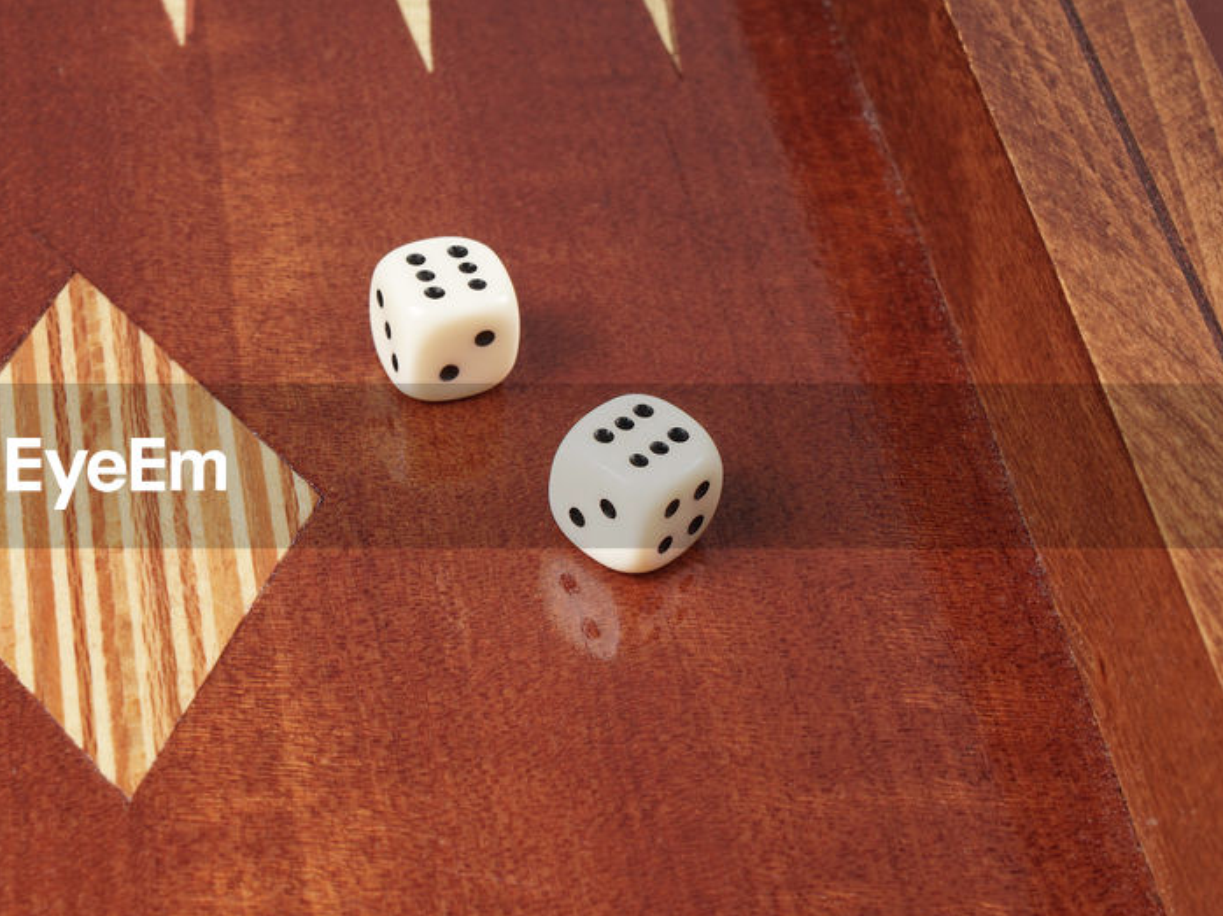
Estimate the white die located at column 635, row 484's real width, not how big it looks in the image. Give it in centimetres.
1.4cm.
